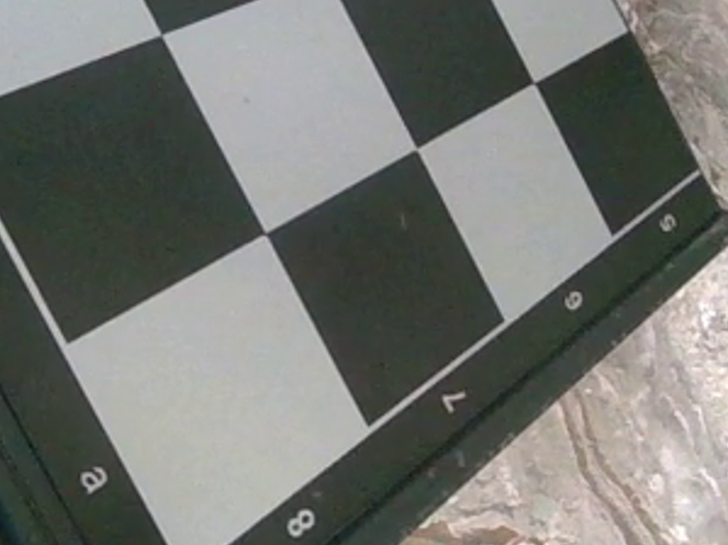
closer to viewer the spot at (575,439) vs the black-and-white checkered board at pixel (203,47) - The black-and-white checkered board at pixel (203,47).
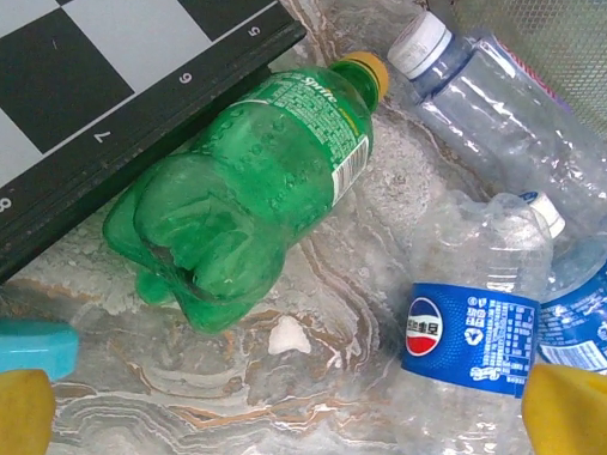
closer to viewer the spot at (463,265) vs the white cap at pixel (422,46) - The spot at (463,265).
